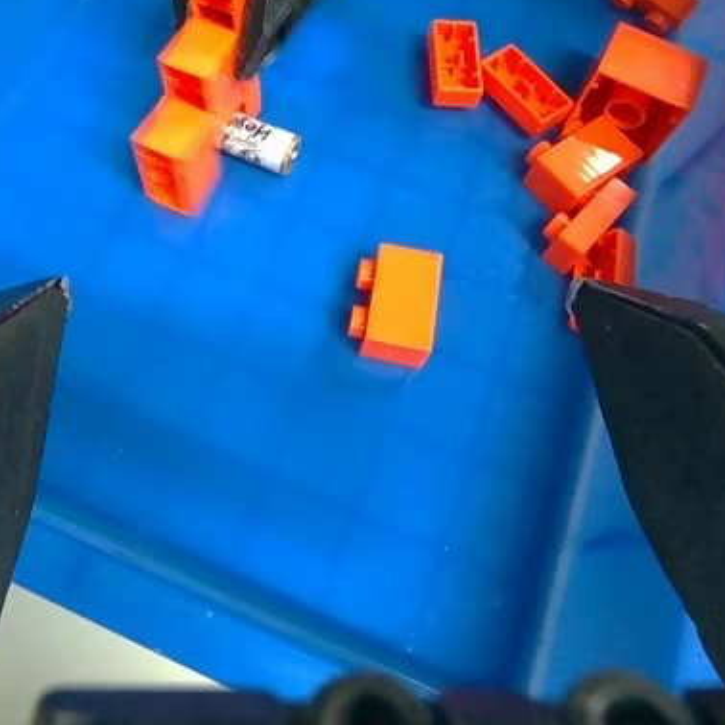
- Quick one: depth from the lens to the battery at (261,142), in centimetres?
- 23.1 centimetres
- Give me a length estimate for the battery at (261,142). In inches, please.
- 0.9 inches
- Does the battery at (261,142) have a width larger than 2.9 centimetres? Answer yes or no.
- No
